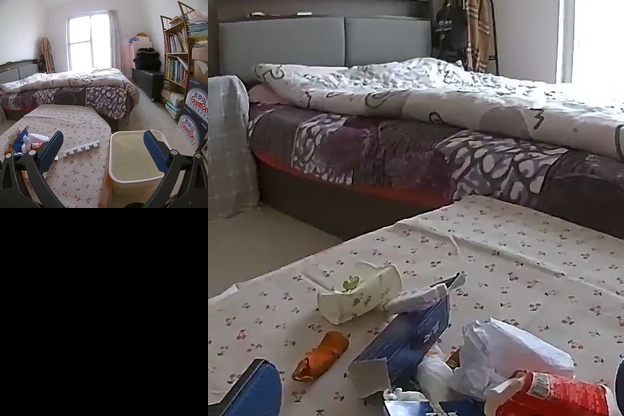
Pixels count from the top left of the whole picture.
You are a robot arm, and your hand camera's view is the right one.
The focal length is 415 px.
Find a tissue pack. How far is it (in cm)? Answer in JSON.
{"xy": [360, 291], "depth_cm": 43.8}
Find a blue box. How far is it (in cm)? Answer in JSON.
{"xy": [407, 345], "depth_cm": 35.2}
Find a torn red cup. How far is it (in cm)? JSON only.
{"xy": [553, 405], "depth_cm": 27.4}
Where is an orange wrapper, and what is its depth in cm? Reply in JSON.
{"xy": [320, 355], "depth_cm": 37.7}
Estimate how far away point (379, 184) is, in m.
0.988
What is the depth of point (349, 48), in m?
1.982
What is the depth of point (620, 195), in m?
0.663
